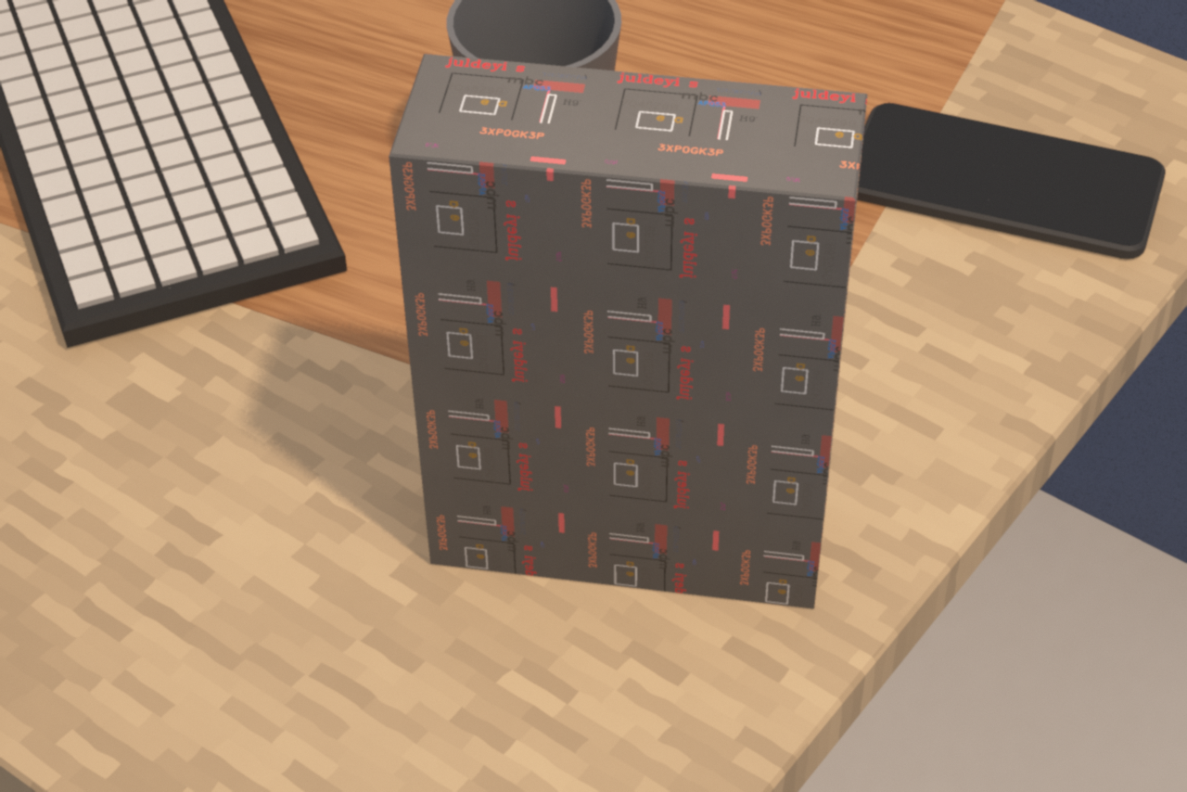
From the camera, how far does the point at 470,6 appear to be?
988 mm

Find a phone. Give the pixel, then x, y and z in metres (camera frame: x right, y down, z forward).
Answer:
[1010, 180], at (0.196, -0.102, 1.033)

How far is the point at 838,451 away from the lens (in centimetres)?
92.7

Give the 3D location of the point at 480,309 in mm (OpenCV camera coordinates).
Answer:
(-40, -31, 776)

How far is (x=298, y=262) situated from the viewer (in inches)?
39.02

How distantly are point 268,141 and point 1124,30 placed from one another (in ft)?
2.45

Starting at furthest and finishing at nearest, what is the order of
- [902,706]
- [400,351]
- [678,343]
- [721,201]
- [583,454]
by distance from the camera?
[902,706], [400,351], [583,454], [678,343], [721,201]

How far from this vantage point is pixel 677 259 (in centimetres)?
74.4

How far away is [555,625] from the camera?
86.5 centimetres

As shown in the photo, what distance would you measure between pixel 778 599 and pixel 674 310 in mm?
160

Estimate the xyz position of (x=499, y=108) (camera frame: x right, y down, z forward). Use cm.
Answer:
(-3.2, -9.8, 74.6)

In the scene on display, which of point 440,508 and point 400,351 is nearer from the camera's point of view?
point 440,508

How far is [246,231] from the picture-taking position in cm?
100.3

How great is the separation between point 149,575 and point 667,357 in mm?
247

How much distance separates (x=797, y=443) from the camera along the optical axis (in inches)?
31.52

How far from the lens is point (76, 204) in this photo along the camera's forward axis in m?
1.01

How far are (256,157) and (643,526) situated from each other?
0.31 meters

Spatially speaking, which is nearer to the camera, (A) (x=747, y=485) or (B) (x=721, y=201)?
(B) (x=721, y=201)
